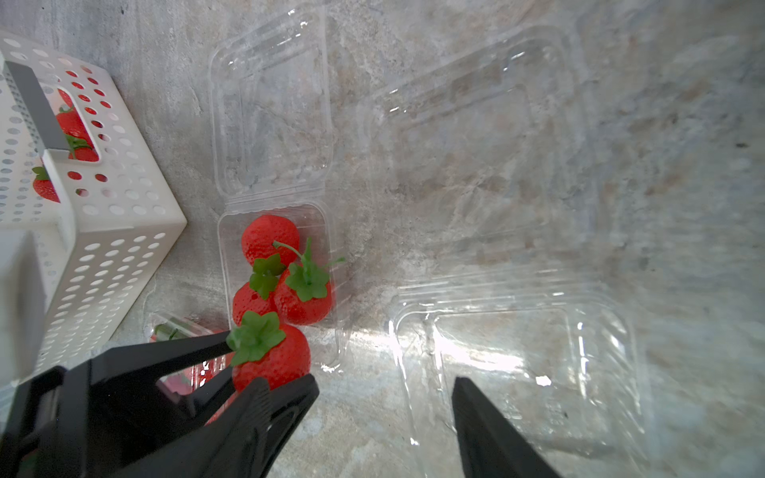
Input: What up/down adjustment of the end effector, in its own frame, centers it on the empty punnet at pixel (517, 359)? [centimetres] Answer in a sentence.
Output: The up/down move of the end effector in its own frame that lines it up with the empty punnet at pixel (517, 359) is 3.6 centimetres down.
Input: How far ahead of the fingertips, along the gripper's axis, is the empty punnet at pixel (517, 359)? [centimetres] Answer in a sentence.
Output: The approach depth from the fingertips to the empty punnet at pixel (517, 359) is about 4.4 centimetres.
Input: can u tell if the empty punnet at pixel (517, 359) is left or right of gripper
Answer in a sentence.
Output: To line up with the empty punnet at pixel (517, 359), the gripper must shift right.
